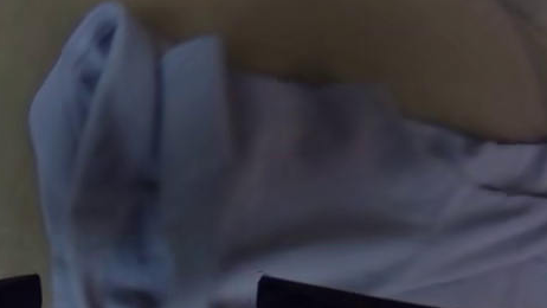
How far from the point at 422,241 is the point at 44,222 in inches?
7.77

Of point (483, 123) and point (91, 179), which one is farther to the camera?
point (483, 123)

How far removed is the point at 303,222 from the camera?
7.32 inches

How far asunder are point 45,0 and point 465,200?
0.922ft

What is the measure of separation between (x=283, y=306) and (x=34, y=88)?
0.476ft

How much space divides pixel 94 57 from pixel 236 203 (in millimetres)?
84

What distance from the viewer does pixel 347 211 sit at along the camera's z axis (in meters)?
0.202

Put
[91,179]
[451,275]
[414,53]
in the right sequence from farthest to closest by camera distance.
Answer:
[414,53] > [451,275] > [91,179]

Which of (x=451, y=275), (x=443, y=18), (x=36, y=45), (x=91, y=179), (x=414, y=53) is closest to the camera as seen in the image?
(x=91, y=179)

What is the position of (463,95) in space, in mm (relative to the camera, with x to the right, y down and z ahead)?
(178, -54, 345)

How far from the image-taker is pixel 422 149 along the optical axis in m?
0.254

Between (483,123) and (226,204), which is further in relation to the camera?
(483,123)

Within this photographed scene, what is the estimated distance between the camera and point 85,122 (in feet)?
0.477

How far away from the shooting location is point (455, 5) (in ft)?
1.385

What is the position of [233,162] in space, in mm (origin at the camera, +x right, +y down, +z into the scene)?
(-16, 4, 162)

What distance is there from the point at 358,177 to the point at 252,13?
4.71 inches

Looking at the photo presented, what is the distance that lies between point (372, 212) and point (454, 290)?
92mm

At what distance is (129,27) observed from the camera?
5.82 inches

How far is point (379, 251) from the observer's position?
0.663ft

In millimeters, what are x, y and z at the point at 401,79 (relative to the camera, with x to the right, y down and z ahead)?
(101, -56, 302)

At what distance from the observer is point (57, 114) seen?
0.150 meters

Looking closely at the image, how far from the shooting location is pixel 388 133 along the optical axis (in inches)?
9.08
